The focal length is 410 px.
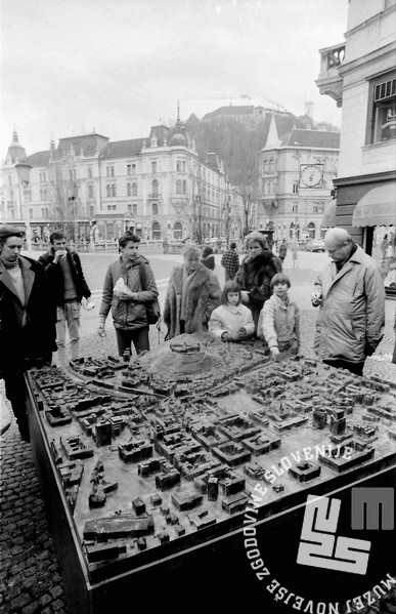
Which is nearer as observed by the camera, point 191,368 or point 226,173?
point 191,368

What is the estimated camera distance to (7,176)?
179 feet

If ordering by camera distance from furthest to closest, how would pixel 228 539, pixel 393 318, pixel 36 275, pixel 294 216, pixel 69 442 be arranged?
1. pixel 294 216
2. pixel 393 318
3. pixel 36 275
4. pixel 69 442
5. pixel 228 539

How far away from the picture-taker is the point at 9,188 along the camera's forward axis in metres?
56.4

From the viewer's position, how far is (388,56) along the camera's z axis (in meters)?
10.1

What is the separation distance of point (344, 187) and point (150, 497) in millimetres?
11775

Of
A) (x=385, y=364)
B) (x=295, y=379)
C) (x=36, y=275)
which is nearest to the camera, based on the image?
(x=295, y=379)

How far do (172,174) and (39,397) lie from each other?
50.7m

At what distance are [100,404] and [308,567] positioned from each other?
4.43 feet

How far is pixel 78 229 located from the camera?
49.7 meters

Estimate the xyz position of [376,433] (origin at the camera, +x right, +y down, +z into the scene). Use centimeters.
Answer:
(89, 63, 204)

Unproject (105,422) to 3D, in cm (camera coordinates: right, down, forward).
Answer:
(-45, 57, 201)

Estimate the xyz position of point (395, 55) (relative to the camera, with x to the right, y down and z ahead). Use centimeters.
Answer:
(481, -610, 991)

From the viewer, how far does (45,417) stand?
89.7 inches

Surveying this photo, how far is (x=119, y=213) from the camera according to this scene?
5262 cm

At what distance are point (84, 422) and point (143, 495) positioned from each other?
662 millimetres

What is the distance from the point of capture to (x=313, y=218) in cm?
5571

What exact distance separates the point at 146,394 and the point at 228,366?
2.26 feet

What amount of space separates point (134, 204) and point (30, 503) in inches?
2084

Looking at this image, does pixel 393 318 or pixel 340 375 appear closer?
pixel 340 375

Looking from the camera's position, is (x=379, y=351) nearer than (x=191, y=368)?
No

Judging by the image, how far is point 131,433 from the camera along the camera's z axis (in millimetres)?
2041

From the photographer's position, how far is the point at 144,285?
426 centimetres
